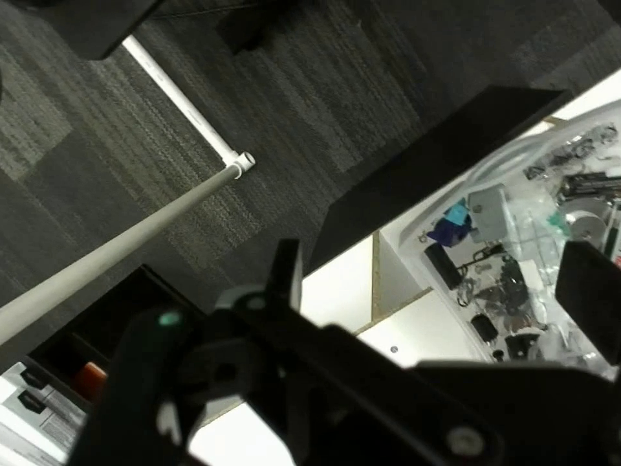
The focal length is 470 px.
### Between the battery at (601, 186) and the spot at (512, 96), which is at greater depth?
the spot at (512, 96)

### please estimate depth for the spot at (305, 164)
approximately 123.3 centimetres

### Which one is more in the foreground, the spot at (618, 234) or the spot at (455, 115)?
the spot at (618, 234)

